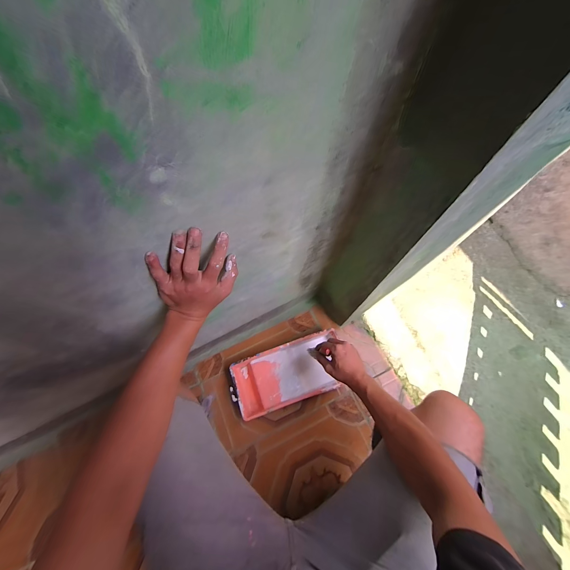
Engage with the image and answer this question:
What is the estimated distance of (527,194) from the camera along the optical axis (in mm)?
1088

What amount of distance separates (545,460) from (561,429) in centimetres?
14.7

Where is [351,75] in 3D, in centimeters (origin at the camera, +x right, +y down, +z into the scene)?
(6.3, -19.8, 24.2)

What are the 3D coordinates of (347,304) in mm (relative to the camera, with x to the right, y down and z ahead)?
(168, 51, 680)

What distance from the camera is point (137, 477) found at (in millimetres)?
278

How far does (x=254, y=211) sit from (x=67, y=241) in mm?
199

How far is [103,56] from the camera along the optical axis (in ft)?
0.492

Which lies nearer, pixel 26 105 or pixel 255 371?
pixel 26 105

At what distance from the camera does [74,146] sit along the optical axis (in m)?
0.181

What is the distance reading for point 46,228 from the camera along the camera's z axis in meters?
0.219

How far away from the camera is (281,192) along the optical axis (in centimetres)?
33.4

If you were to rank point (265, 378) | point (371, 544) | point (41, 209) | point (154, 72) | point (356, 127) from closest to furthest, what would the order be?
point (154, 72), point (41, 209), point (356, 127), point (371, 544), point (265, 378)

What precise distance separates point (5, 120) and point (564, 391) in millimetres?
1354

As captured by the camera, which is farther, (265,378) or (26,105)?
(265,378)

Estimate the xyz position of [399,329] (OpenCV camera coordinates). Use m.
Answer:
(0.368, 0.144, 0.822)

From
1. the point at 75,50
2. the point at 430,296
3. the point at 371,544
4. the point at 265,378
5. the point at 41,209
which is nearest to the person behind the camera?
the point at 75,50

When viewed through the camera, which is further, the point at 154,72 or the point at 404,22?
the point at 404,22

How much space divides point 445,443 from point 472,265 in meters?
0.823

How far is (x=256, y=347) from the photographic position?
80.3cm

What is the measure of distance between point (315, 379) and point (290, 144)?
0.629 metres

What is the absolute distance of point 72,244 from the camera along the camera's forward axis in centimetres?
24.6

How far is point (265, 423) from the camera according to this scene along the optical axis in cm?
71.1

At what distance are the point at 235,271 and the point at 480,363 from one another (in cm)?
85.6
